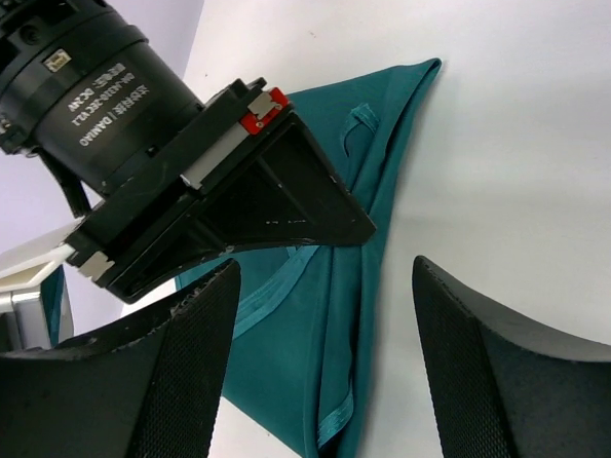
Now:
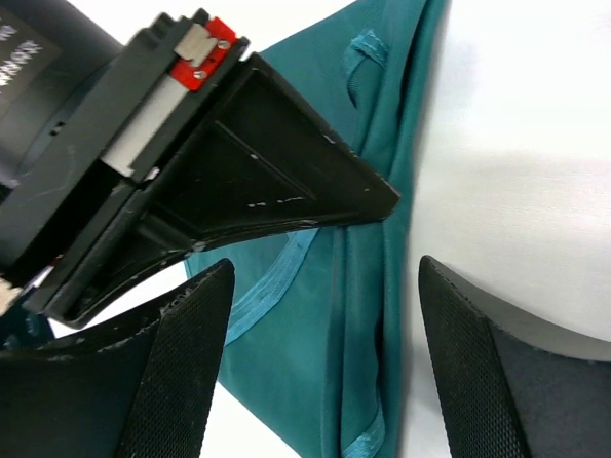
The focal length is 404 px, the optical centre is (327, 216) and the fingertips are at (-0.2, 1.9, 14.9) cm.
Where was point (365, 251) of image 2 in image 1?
[346, 270]
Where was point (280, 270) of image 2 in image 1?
[279, 282]
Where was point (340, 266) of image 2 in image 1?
[326, 281]
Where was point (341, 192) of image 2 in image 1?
[334, 220]
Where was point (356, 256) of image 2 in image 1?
[339, 274]
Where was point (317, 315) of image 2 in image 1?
[305, 323]
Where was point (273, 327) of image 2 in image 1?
[262, 334]
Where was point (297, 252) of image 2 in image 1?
[299, 266]
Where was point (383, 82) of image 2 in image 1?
[372, 142]
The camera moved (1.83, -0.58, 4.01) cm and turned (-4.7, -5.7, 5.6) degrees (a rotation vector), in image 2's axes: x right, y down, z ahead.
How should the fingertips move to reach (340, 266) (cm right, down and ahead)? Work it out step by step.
Match in image 1: (326, 281)
Lens distortion: small
Without the rotation = (326, 281) rotated by (4.7, 5.7, -5.6) degrees = (371, 245)
Parallax in x = 371 − 340 = 31 px
Pixels from centre = 371 − 327 = 44 px
Depth = (focal length × move right − pixels from centre × move ahead) / parallax = (404 × 1.83 − 44 × 4.01) / 31 = (739.32 − 176.44) / 31 = 562.88 / 31 = 18.2 cm
Right of the camera = (x − centre x) × depth / focal length = (340 − 327) × 18.2 / 404 = 0.6 cm
Down from the camera = (y − centre y) × depth / focal length = (266 − 216) × 18.2 / 404 = 2.3 cm
Offset = (right, down, depth) − fingertips = (0.6, 2.3, 18.2) − (-0.2, 1.9, 14.9) = (0.8, 0.4, 3.3) cm
Between the fingers? no
